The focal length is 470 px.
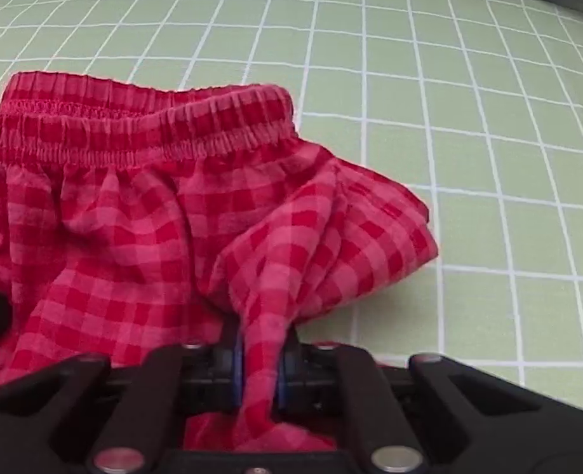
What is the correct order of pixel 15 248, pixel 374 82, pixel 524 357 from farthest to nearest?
pixel 374 82 > pixel 524 357 > pixel 15 248

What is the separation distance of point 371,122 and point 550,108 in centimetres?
12.9

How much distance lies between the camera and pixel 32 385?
0.230ft

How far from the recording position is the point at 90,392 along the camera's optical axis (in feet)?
0.236

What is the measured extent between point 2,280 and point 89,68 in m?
0.201

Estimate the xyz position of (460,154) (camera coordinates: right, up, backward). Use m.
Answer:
(0.093, 0.044, -0.243)

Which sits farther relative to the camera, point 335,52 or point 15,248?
point 335,52

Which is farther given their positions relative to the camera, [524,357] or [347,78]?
[347,78]

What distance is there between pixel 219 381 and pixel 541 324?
6.32 inches

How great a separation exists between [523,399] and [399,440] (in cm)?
2.6

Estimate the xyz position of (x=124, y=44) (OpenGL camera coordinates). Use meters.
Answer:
(-0.119, 0.138, -0.301)

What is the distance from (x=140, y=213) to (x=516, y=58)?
292 mm

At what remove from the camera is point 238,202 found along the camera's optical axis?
14.7 cm

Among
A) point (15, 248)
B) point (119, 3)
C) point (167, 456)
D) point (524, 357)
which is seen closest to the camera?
point (167, 456)

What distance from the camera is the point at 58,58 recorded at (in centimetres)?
29.3

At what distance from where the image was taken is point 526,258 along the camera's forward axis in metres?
0.207

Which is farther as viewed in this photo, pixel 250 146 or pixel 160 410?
pixel 250 146

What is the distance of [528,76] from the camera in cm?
28.7

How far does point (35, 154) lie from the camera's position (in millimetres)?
142

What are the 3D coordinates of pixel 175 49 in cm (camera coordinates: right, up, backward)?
(-7.9, 12.7, -29.5)

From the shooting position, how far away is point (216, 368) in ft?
0.302

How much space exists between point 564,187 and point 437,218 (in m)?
0.087

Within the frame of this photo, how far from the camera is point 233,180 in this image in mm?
149
